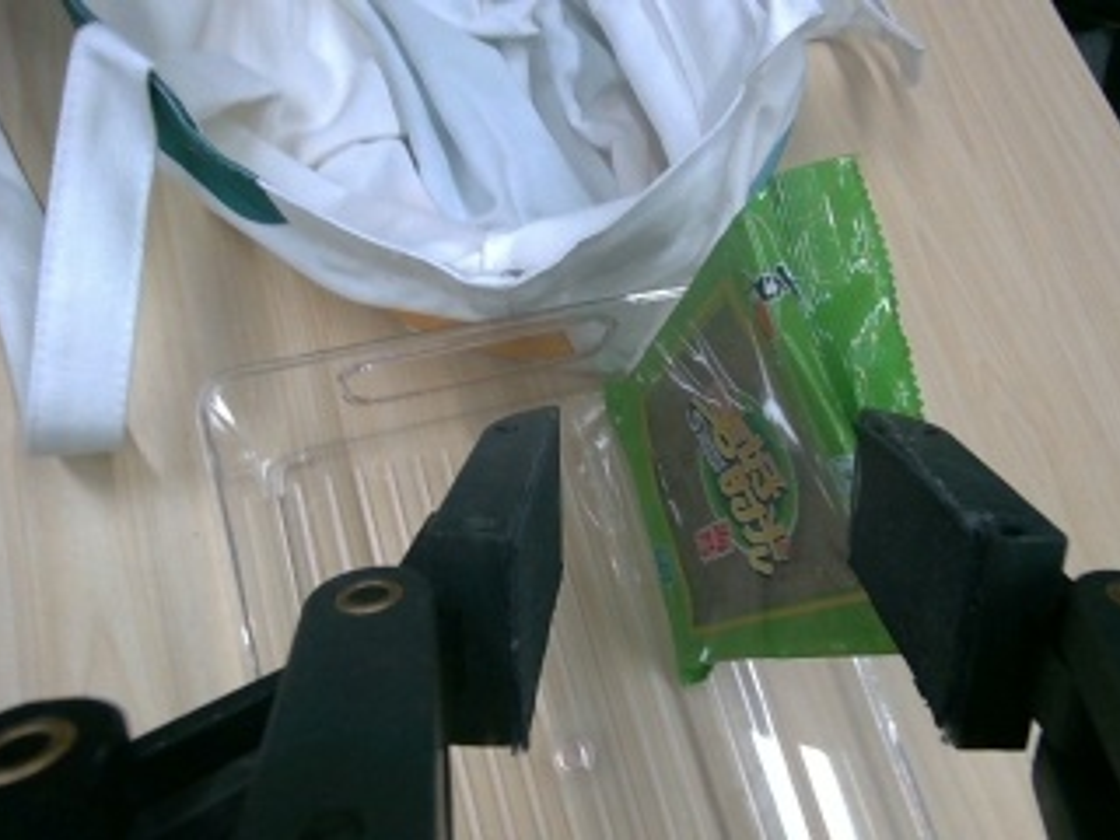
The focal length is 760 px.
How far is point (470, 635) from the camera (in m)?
0.07
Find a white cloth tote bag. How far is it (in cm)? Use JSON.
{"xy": [491, 159], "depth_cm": 30.1}
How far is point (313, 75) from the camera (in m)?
0.31
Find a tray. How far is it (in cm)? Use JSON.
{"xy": [754, 754], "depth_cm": 27.6}
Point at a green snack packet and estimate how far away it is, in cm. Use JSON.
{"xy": [775, 355], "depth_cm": 18.0}
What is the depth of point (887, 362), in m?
0.17
